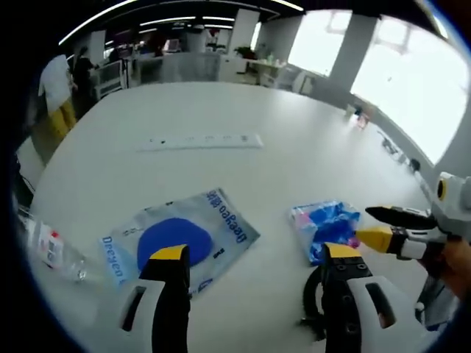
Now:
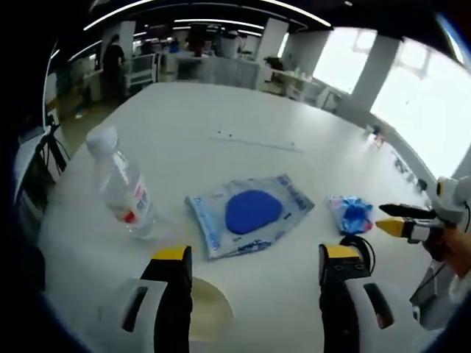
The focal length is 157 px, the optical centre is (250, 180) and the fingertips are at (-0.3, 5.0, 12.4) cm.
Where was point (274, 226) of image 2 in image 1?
[198, 271]
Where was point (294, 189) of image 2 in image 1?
[230, 210]
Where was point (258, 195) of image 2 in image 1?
[178, 226]
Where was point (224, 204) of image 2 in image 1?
[136, 242]
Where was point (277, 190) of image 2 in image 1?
[205, 214]
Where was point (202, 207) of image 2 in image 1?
[112, 248]
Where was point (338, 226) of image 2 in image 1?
[306, 255]
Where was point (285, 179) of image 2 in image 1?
[218, 196]
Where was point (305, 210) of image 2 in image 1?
[246, 243]
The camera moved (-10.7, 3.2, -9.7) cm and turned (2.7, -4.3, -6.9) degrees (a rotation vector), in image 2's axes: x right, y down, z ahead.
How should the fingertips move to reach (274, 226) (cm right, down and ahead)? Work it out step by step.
In image 1: (198, 271)
Lens distortion: too large to triangulate
Depth ≈ 25.9 cm
Right of the camera ≈ 4.0 cm
Down from the camera ≈ 7.9 cm
Offset = (right, down, depth) - fingertips = (4.0, 7.9, 25.9) - (-0.3, 5.0, 12.4) = (4.3, 2.9, 13.5) cm
Between the fingers? no
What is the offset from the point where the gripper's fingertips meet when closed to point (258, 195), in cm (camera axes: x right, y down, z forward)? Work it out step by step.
In image 1: (178, 226)
Lens distortion: too large to triangulate
Depth ≈ 29.0 cm
Right of the camera = (x - centre x) · depth / focal length = (258 - 250) · 29.0 / 157 = 1.5 cm
Down from the camera = (y - centre y) · depth / focal length = (195 - 180) · 29.0 / 157 = 2.8 cm
Offset = (right, down, depth) - fingertips = (1.5, 2.8, 29.0) - (-0.3, 5.0, 12.4) = (1.8, -2.2, 16.6) cm
Between the fingers? no
